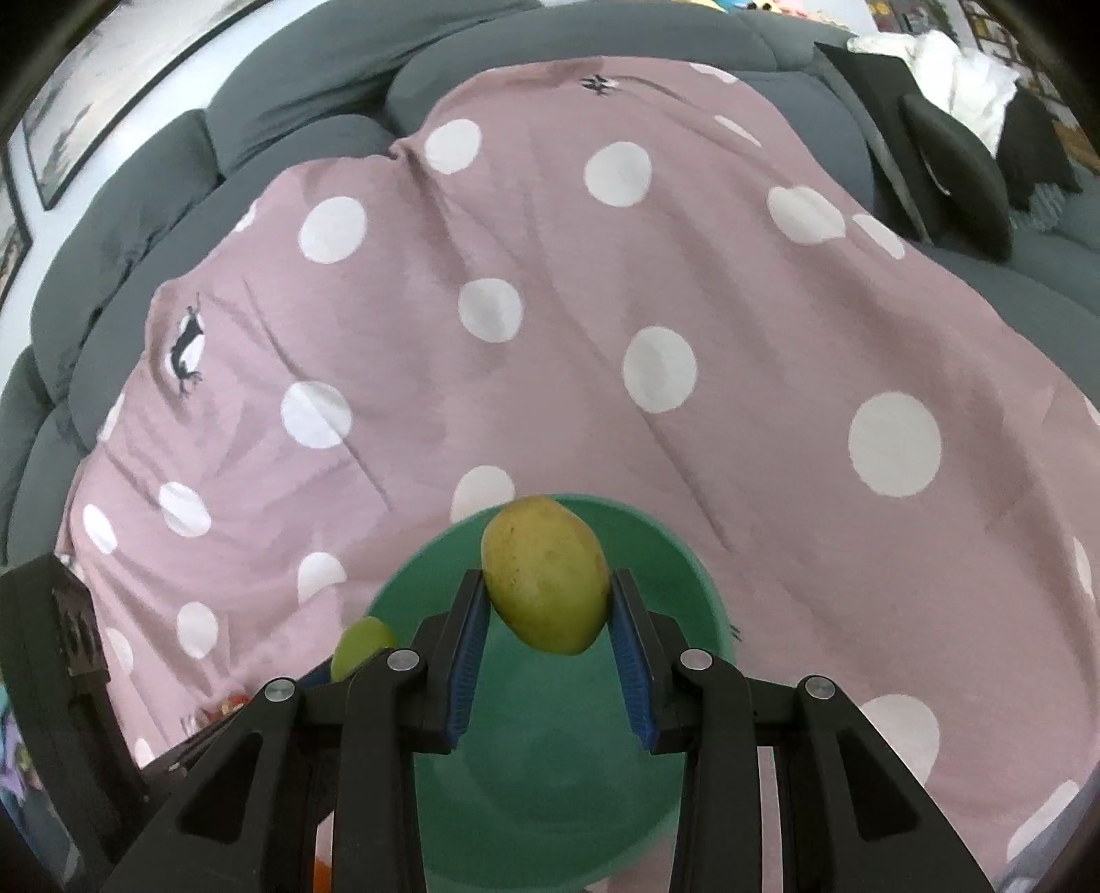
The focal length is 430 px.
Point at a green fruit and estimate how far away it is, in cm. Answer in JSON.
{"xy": [368, 637], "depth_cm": 16.3}
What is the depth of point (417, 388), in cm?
38.8
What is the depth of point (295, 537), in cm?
39.0
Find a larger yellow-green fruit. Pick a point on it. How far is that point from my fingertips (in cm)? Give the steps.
Where the fingertips would meet: at (551, 586), depth ≈ 12.9 cm
Larger yellow-green fruit: at (544, 565), depth ≈ 10.2 cm
Forward = object depth - fingertip depth = 10.2 - 12.9 = -2.7 cm
Right of the fingertips ≈ -0.2 cm
Down from the fingertips ≈ -1.3 cm
Total distance = √(forward² + right² + down²) = √((-2.7)² + (-0.2)² + (-1.3)²) = 3.0 cm
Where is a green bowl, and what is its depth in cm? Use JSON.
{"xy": [548, 798], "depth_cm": 18.4}
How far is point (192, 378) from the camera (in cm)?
30.9
